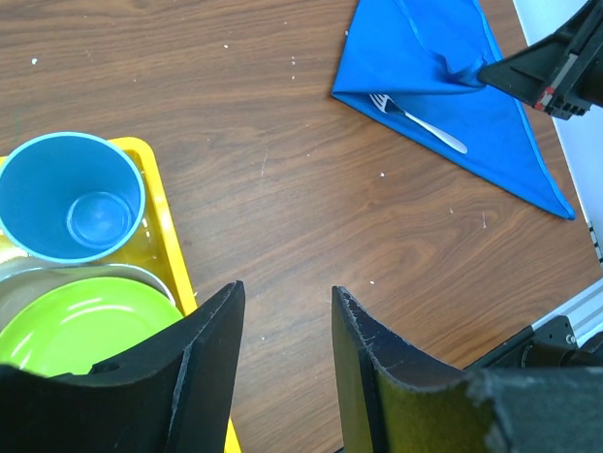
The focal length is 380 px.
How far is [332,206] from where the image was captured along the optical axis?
1.518ft

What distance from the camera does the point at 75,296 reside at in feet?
0.996

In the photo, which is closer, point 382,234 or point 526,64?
point 526,64

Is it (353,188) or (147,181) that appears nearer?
(147,181)

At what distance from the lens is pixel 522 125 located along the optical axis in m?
0.602

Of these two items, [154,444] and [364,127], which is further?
[364,127]

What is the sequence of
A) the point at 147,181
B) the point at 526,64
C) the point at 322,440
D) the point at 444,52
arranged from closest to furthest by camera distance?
the point at 147,181 < the point at 526,64 < the point at 322,440 < the point at 444,52

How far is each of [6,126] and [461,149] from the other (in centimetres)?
54.4

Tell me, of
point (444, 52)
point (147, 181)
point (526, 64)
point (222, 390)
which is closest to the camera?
point (222, 390)

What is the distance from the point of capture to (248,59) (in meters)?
0.446

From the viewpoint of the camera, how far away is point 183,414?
73 millimetres

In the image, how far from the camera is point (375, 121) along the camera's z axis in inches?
19.69

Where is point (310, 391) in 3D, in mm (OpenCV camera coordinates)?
(11, 187, 426)

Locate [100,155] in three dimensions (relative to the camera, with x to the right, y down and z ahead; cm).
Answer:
(-14.9, -5.2, 28.1)

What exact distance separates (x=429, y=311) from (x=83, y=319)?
1.309ft

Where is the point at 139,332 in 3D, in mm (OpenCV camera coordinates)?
(-135, 88, 313)

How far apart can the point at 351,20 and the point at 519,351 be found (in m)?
0.520

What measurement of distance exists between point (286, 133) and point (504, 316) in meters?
0.410

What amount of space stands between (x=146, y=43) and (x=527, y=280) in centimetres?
60.9

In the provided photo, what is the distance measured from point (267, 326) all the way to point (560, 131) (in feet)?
1.983

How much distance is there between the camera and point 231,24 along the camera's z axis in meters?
0.443

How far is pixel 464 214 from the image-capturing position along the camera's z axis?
0.538 meters

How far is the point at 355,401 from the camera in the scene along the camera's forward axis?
80 millimetres
